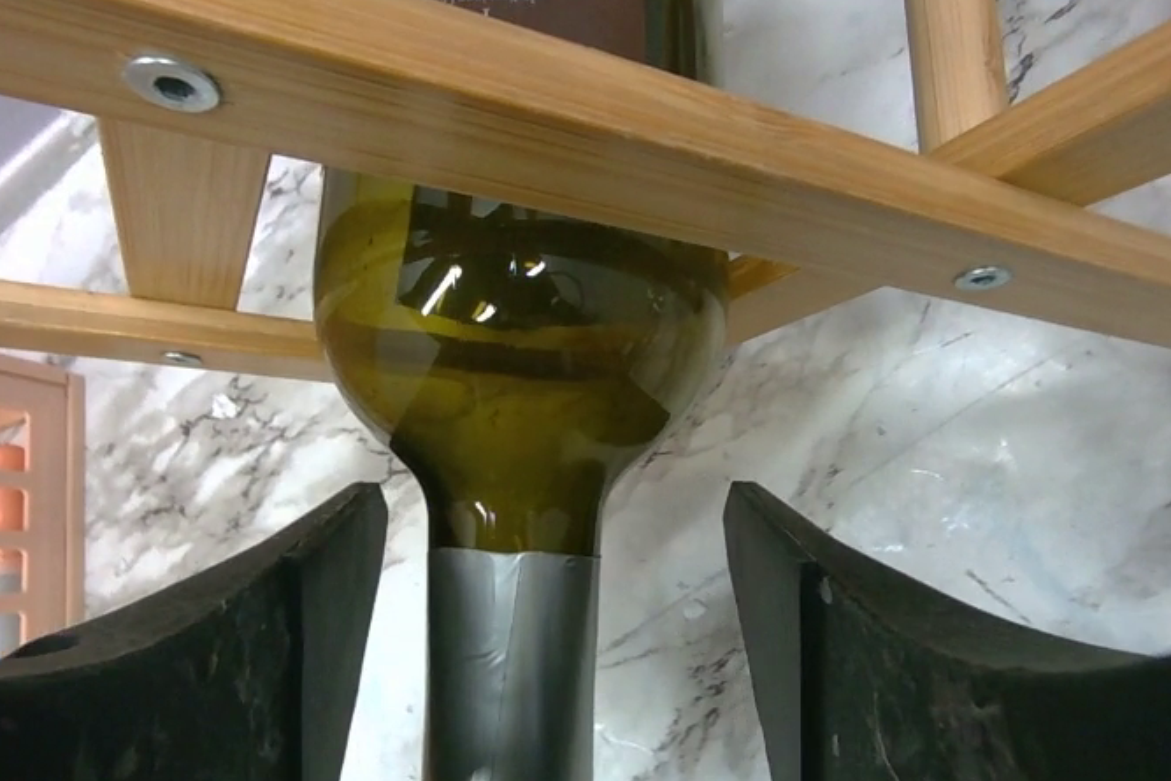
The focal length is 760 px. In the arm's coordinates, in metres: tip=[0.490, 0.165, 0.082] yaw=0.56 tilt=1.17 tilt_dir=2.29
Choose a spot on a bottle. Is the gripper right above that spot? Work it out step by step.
Bottle: at (522, 323)
Going straight down, the gripper lands at: (558, 499)
Error right in the image: about 0.014 m, ignoring height (the point only appears left of the landing spot because of the viewpoint)
Error up in the image: about 0.018 m
Image right, in the arm's axes = (cos(yaw), sin(yaw)) = (cos(0.56), sin(0.56)) = (0.847, 0.531)
Image up, in the arm's axes = (-sin(yaw), cos(yaw)) = (-0.531, 0.847)
Move = error right * image right + error up * image up = 0.014 * (0.847, 0.531) + 0.018 * (-0.531, 0.847) = (0.002, 0.023) m
Goal = tip + move = (0.490, 0.165) + (0.002, 0.023) = (0.492, 0.188) m
Length of the move = sqrt(0.002^2 + 0.023^2) = 0.023 m
Lined up (within 0.02 m)? 0.023 >= 0.02, so no
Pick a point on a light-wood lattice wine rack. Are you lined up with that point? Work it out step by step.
Light-wood lattice wine rack: at (517, 118)
Going straight down, the gripper lands at: (558, 499)
Error right in the image: about 0.031 m, ignoring height (the point only appears left of the landing spot because of the viewpoint)
Error up in the image: about 0.024 m
Image right, in the arm's axes = (cos(yaw), sin(yaw)) = (cos(0.56), sin(0.56)) = (0.847, 0.531)
Image up, in the arm's axes = (-sin(yaw), cos(yaw)) = (-0.531, 0.847)
Move = error right * image right + error up * image up = 0.031 * (0.847, 0.531) + 0.024 * (-0.531, 0.847) = (0.014, 0.037) m
Goal = tip + move = (0.490, 0.165) + (0.014, 0.037) = (0.504, 0.202) m
Length of the move = sqrt(0.014^2 + 0.037^2) = 0.040 m
Lined up (within 0.02 m)? 0.040 >= 0.02, so no
